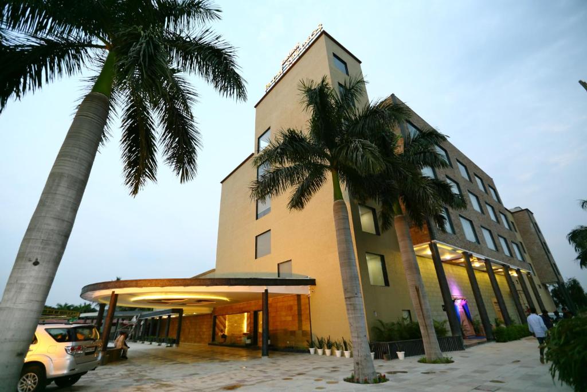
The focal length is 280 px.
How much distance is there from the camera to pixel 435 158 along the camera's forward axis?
1278 centimetres

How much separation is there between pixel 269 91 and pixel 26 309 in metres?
24.7

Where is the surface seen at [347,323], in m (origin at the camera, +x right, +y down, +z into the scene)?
(2.72, 6.45, 14.09)

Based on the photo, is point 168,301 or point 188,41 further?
point 168,301

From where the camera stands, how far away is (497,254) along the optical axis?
24.0 m

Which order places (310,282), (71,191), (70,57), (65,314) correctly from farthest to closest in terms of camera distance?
1. (65,314)
2. (310,282)
3. (70,57)
4. (71,191)

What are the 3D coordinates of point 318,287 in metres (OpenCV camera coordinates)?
(1.45, 5.33, 16.16)

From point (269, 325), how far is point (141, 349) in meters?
12.0

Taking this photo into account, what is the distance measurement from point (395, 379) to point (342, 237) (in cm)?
440

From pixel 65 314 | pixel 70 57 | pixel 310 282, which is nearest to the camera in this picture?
pixel 70 57

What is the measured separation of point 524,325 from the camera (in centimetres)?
1989

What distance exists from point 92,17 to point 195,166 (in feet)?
13.9

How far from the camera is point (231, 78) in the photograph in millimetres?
7723

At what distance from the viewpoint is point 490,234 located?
25344 mm

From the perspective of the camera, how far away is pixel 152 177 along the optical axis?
917 centimetres

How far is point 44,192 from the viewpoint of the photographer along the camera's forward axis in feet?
16.0

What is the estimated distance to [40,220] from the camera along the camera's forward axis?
466 cm

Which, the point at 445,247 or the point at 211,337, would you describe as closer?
the point at 445,247

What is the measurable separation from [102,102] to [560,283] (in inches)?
1878

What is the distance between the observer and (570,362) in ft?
12.4

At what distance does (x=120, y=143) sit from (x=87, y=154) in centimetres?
395

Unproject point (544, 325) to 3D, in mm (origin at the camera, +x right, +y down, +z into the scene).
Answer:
(8288, 4262, 9180)
